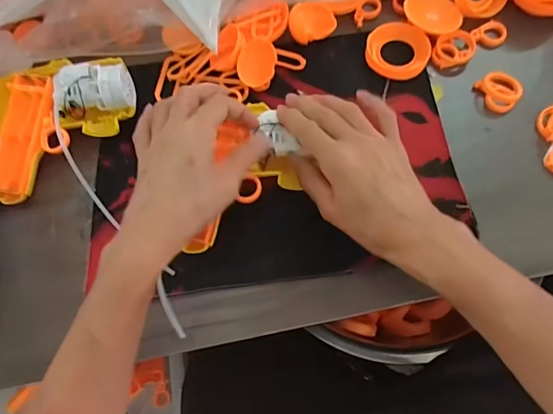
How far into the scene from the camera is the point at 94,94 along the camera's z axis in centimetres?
36.6

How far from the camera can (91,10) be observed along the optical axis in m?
0.423

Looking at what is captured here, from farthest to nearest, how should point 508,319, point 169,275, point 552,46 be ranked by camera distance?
1. point 552,46
2. point 169,275
3. point 508,319

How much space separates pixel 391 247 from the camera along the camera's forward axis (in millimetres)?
286

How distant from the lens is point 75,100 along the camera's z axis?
1.212ft

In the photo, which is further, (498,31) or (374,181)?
(498,31)

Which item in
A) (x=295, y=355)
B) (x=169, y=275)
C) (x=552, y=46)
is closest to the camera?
(x=169, y=275)

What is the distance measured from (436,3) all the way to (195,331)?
36.5 centimetres

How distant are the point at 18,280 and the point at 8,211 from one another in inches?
2.46

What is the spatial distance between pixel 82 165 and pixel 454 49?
0.361 meters

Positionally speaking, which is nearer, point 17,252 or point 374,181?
point 374,181

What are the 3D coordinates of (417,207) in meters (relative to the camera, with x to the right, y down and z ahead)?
(0.096, 0.000, 0.286)

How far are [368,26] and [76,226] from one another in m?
0.340

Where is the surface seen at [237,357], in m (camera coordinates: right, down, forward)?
(-0.043, 0.168, 0.465)

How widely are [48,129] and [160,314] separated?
19.8cm

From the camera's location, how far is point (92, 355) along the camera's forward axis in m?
0.240

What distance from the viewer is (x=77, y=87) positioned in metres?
0.367

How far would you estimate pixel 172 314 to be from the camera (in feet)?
1.072

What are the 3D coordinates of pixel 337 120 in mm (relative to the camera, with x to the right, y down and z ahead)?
(47, -66, 318)

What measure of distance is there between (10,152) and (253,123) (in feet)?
0.736

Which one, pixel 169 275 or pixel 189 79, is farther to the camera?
pixel 189 79

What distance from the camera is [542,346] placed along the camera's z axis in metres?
0.254

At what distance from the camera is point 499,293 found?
26.5 cm
